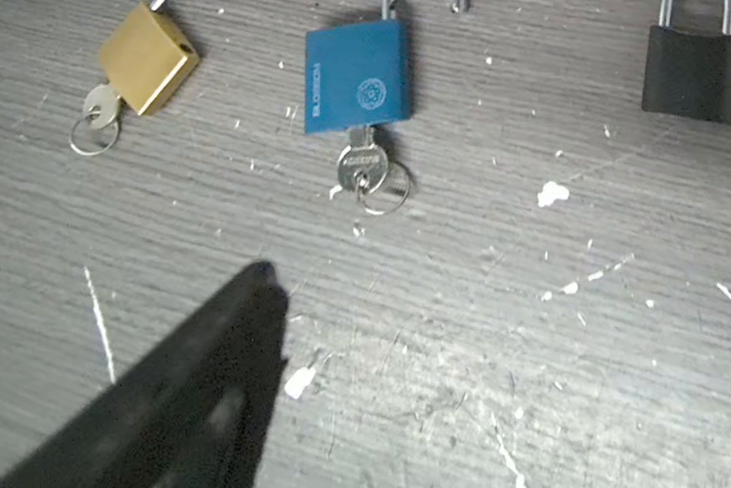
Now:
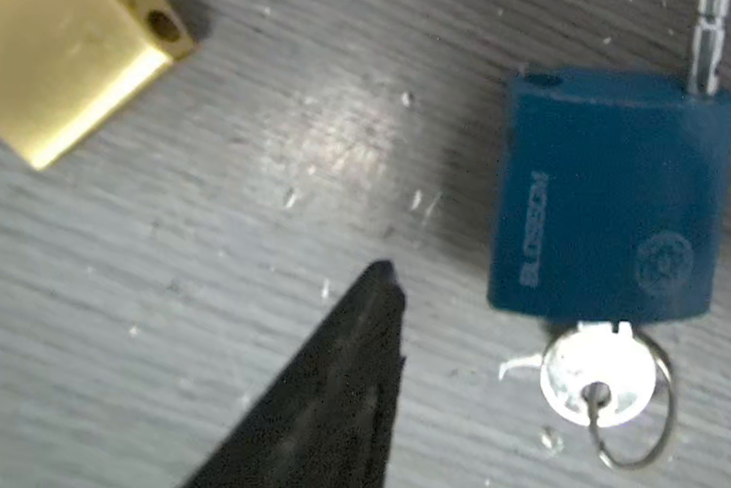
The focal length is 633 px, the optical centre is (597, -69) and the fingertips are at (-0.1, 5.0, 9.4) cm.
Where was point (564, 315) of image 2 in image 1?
[334, 128]
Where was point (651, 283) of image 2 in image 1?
[367, 103]
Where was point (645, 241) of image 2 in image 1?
[361, 83]
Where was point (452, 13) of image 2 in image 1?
[297, 22]
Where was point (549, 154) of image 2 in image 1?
[319, 54]
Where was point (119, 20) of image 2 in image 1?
[170, 45]
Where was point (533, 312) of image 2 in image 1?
[320, 128]
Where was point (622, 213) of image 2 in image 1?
[350, 73]
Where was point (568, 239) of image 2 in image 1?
[329, 89]
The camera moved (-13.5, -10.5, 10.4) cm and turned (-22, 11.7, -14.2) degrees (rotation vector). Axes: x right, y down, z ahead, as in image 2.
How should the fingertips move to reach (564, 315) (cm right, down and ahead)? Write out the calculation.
Match in image 1: (334, 128)
Lens distortion: small
Corrected for the turn = (334, 128) rotated by (22, -11.7, 14.2) degrees = (161, -205)
Parallax in y = -205 - 315 = -520 px
Pixels from centre = -205 - (-69) = -136 px
Depth = (focal length × move down - pixels from centre × move ahead) / parallax = (633 × (-10.5) - (-136) × 10.4) / (-520) = (-6646.5 - (-1414.4)) / (-520) = -5232.1 / (-520) = 10.1 cm
Right of the camera ≈ -0.5 cm
Down from the camera ≈ 5.7 cm
From the fingertips = (right, down, depth) - fingertips = (-0.5, 5.7, 10.1) - (-0.1, 5.0, 9.4) = (-0.4, 0.7, 0.7) cm
If I closed now, would that point be between the fingertips? yes
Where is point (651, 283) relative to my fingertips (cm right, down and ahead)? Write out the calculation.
Match in image 1: (367, 103)
Lens distortion: small
Corrected for the turn = (367, 103) rotated by (22, -11.7, 14.2) degrees = (202, -223)
Parallax in y = -223 - 283 = -506 px
Pixels from centre = -223 - (-69) = -154 px
Depth = (focal length × move down - pixels from centre × move ahead) / parallax = (633 × (-10.5) - (-154) × 10.4) / (-506) = (-6646.5 - (-1601.6)) / (-506) = -5044.9 / (-506) = 10.0 cm
Right of the camera ≈ 0.9 cm
Down from the camera ≈ 5.2 cm
From the fingertips = (right, down, depth) - fingertips = (0.9, 5.2, 10.0) - (-0.1, 5.0, 9.4) = (1.0, 0.2, 0.6) cm
If I closed now, would that point be between the fingertips? yes
